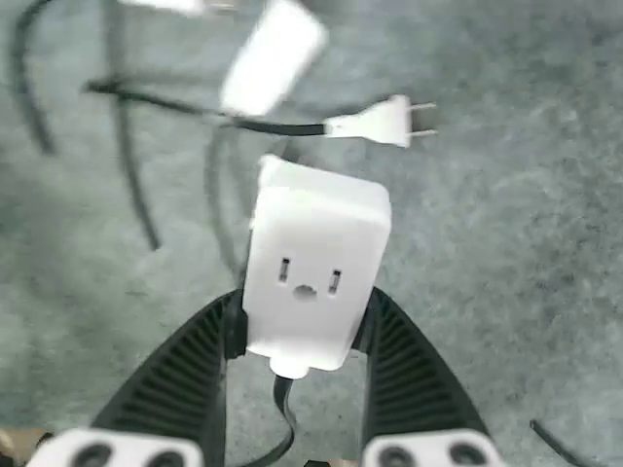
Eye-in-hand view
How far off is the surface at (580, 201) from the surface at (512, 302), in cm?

Estimated: 6.5cm.

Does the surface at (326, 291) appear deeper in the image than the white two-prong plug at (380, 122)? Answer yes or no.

no

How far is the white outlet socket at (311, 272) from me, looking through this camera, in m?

Around 0.112m.

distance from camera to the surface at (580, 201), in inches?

Somewhere near 9.1in.

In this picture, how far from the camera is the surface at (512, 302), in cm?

About 24.9cm.

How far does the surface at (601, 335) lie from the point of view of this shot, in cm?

I'd estimate 25.2cm.

